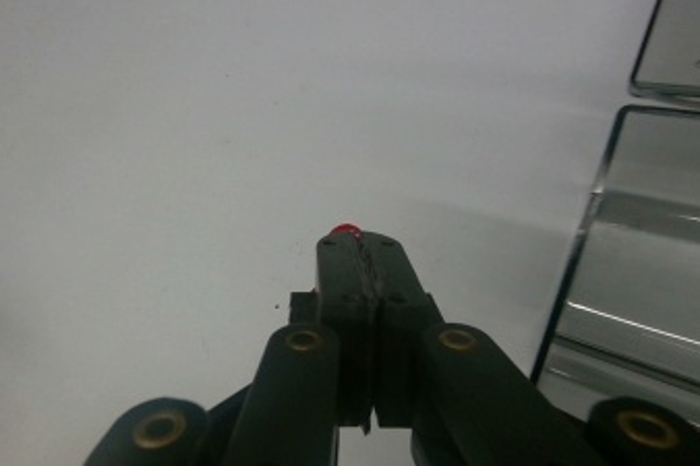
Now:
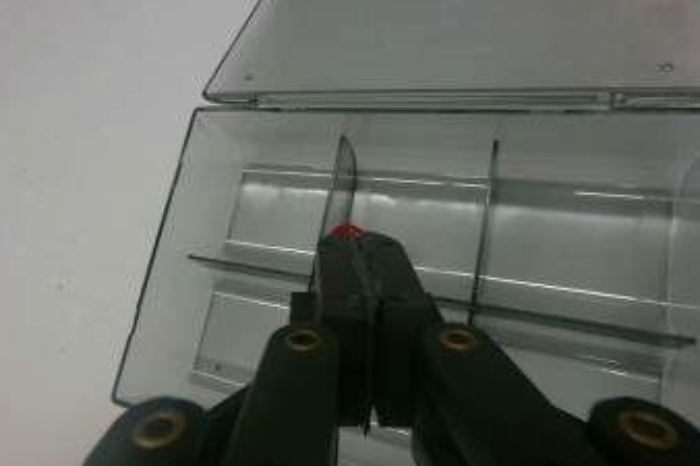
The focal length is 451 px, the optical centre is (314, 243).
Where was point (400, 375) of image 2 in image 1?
on the gripper
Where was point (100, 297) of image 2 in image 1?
hidden
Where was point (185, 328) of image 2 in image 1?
hidden
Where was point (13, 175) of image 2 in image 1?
[209, 144]
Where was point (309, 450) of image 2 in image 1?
on the gripper
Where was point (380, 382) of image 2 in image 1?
on the gripper
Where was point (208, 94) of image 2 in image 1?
[639, 83]
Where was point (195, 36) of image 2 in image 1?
out of view
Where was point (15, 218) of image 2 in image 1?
[212, 201]
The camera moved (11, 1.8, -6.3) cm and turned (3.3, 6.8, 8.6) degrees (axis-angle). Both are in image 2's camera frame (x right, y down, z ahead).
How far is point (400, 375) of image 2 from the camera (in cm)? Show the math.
Match in image 1: it moves with the camera, so can't triangulate
Estimated depth ~ 7.8 cm
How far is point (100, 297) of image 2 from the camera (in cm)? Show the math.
Match in image 1: hidden, so can't triangulate
Estimated depth ~ 24.0 cm
